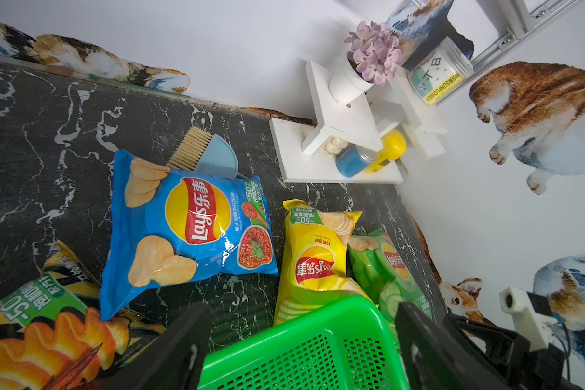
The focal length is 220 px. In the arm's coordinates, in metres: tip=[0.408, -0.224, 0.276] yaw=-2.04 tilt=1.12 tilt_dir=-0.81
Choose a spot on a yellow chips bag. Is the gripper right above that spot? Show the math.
Yellow chips bag: at (313, 281)
Where the gripper would land: (191, 327)
Error right in the image ≈ 0.145 m
Error up in the image ≈ 0.055 m
Image right, in the arm's axes = (cos(yaw), sin(yaw)) = (cos(-2.04), sin(-2.04)) = (-0.452, -0.892)
Image up, in the arm's axes = (-sin(yaw), cos(yaw)) = (0.892, -0.452)
Move = error right × image right + error up × image up = 0.145 × (-0.452, -0.892) + 0.055 × (0.892, -0.452) = (-0.016, -0.154) m
Goal = tip + move = (0.408, -0.224) + (-0.016, -0.154) = (0.392, -0.378) m
Distance to move = √((-0.016)² + (-0.154)²) = 0.155 m
Lined up (within 0.02 m)? 0.155 ≥ 0.02, so no
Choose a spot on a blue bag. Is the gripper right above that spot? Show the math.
Blue bag: at (207, 213)
Where the gripper would land: (191, 327)
Error right in the image ≈ -0.024 m (measured in the arm's xy plane; from this camera angle, the point appears right of the landing spot)
Error up in the image ≈ 0.112 m
Image right, in the arm's axes = (cos(yaw), sin(yaw)) = (cos(-2.04), sin(-2.04)) = (-0.452, -0.892)
Image up, in the arm's axes = (-sin(yaw), cos(yaw)) = (0.892, -0.452)
Move = error right × image right + error up × image up = -0.024 × (-0.452, -0.892) + 0.112 × (0.892, -0.452) = (0.111, -0.029) m
Goal = tip + move = (0.408, -0.224) + (0.111, -0.029) = (0.519, -0.253) m
Distance to move = √(0.111² + (-0.029)²) = 0.115 m
Lined up (within 0.02 m)? 0.115 ≥ 0.02, so no
